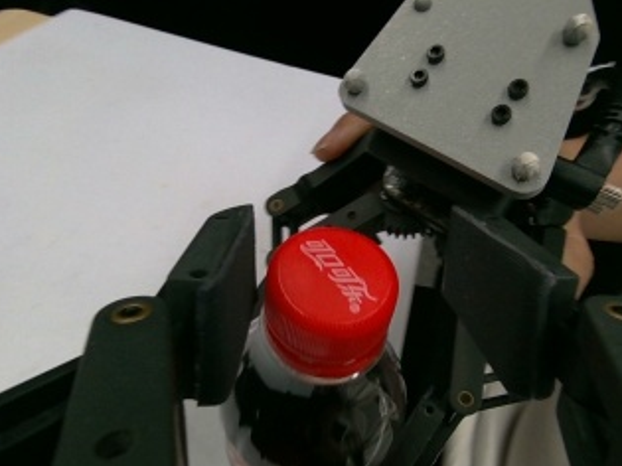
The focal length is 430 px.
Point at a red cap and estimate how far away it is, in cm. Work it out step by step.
Pixel: (330, 279)
Opposite edges: (309, 374), (346, 229)
Size in pixels = sqrt((346 - 309)^2 + (374 - 229)^2) = 150 px
Real size ≈ 3.6 cm
Distance = focal length * real size / size in pixels = 430 * 3.6 / 150 = 10.3 cm
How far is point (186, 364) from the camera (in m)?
0.08
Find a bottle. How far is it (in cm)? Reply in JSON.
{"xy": [312, 407], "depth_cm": 11.7}
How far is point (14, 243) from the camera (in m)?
0.32
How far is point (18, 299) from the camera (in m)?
0.29
